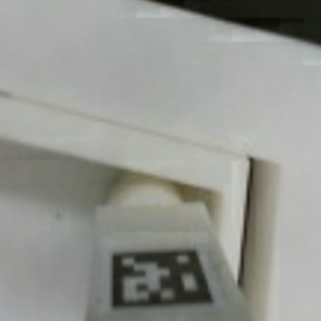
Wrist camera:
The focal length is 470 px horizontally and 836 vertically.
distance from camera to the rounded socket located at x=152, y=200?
0.138 m
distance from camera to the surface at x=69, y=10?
0.127 m
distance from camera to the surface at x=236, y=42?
0.131 m
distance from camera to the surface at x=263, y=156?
0.134 m
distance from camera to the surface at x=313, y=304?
0.138 m
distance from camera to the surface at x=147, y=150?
0.132 m
